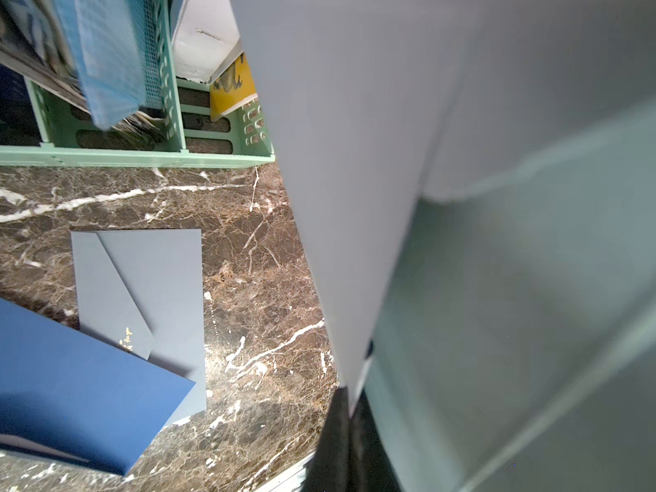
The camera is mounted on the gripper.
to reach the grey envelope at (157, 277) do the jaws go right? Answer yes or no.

No

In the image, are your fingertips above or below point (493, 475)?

The fingertips appear above point (493, 475) in the image.

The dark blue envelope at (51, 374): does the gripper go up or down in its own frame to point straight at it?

The gripper should go down.

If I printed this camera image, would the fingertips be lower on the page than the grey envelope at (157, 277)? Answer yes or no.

Yes.

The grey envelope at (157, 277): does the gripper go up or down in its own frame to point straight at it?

Shift down.

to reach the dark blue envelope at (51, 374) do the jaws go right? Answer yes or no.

No

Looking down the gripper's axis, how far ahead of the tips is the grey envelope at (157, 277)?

Close to 7.7 inches.

